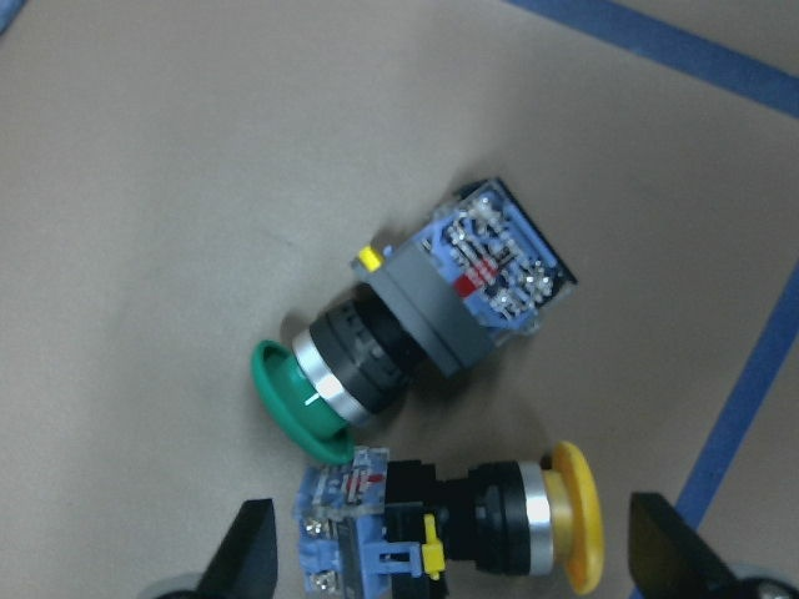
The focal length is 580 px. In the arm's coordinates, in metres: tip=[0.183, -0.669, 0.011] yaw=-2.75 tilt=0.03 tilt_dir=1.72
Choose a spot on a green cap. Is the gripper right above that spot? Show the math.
Green cap: pixel (303, 414)
Where the gripper would land: (447, 509)
Gap right in the image: about -0.036 m
Gap up in the image: about 0.031 m
Image right, in the arm's axes = (cos(yaw), sin(yaw)) = (cos(-2.75), sin(-2.75)) = (-0.924, -0.382)
Image up, in the arm's axes = (-sin(yaw), cos(yaw)) = (0.382, -0.924)
Move = gap right * image right + gap up * image up = -0.036 * (-0.924, -0.382) + 0.031 * (0.382, -0.924) = (0.045, -0.015) m
Goal = tip + move = (0.183, -0.669) + (0.045, -0.015) = (0.228, -0.684) m
Distance to move = sqrt(0.045^2 + (-0.015)^2) = 0.047 m
Lined up (within 0.02 m)? 0.047 >= 0.02, so no
